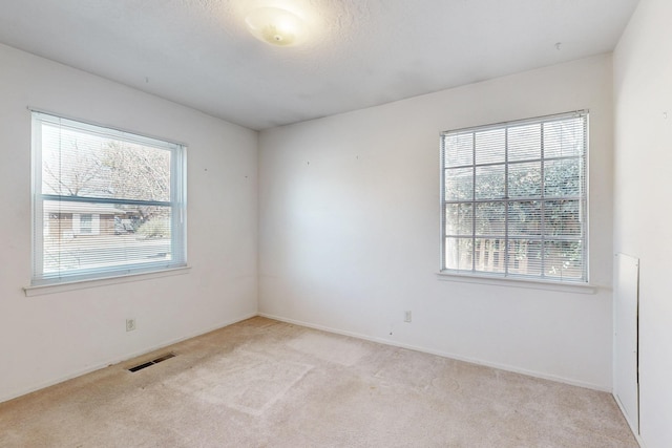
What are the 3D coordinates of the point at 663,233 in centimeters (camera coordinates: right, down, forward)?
(161, 5, 155)

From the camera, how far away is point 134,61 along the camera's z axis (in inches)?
98.2

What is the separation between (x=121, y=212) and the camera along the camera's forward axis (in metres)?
2.98

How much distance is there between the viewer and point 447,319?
3029mm

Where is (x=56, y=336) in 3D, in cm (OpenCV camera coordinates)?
(-224, 90, 252)

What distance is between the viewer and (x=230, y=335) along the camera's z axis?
3605mm

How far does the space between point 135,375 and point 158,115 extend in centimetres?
245

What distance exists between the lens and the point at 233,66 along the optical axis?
257 centimetres

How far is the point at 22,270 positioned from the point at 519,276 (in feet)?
13.0

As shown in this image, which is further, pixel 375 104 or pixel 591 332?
pixel 375 104

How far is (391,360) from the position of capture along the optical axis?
296cm

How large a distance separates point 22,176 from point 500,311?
3983 millimetres

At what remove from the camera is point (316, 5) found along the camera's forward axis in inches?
72.8

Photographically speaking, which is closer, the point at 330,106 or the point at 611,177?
the point at 611,177

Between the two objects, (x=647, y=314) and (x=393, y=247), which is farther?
(x=393, y=247)

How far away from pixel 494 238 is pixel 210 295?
315 cm

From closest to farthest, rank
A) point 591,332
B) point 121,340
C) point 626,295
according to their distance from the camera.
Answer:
1. point 626,295
2. point 591,332
3. point 121,340

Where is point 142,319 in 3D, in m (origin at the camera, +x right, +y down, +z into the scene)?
(-1.90, 0.94, 3.09)

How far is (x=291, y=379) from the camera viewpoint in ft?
8.50

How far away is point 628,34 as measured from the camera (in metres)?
2.02

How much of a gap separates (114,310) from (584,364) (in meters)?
4.00

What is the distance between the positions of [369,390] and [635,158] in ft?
7.74

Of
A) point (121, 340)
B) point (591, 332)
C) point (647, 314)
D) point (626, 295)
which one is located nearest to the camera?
point (647, 314)
